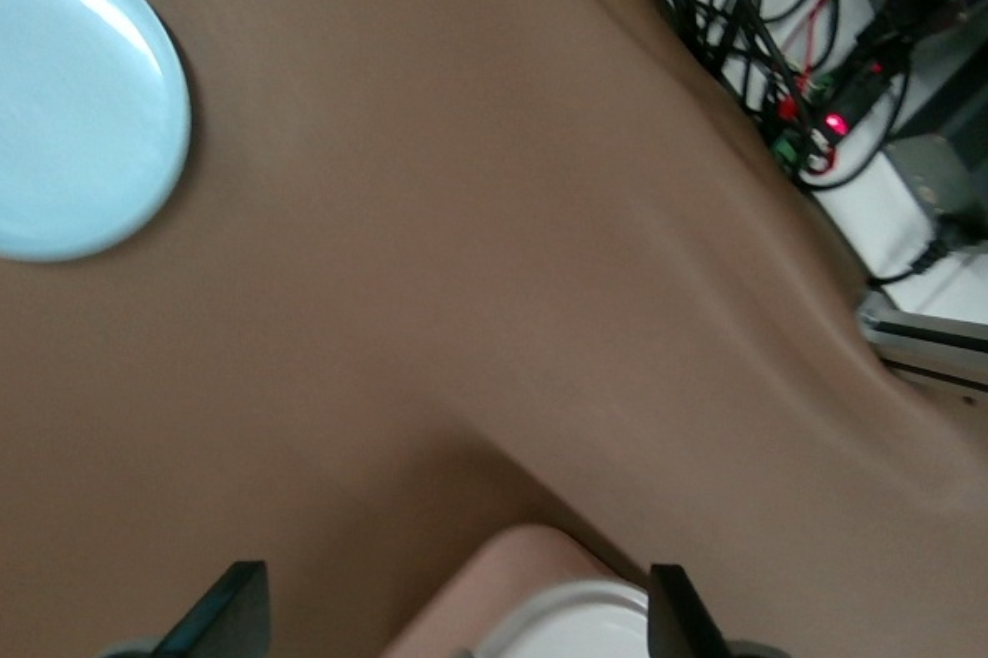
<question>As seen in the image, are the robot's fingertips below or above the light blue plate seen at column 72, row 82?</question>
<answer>below</answer>
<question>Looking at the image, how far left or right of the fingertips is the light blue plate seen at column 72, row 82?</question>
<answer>left: 10 inches</answer>
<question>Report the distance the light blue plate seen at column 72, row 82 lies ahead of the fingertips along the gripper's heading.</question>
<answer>9 inches</answer>
